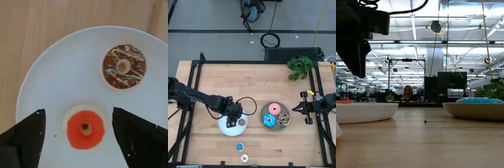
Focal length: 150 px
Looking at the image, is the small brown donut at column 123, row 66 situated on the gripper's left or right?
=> Should be right.
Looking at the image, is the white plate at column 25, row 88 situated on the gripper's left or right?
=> Should be left.
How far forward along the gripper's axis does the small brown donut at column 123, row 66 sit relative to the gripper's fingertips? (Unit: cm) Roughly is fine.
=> Around 6 cm forward.
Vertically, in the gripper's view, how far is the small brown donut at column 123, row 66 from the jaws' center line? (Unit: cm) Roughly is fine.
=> Nudge it 2 cm up.
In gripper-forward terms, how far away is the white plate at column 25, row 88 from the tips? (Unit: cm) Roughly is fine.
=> Approx. 6 cm.
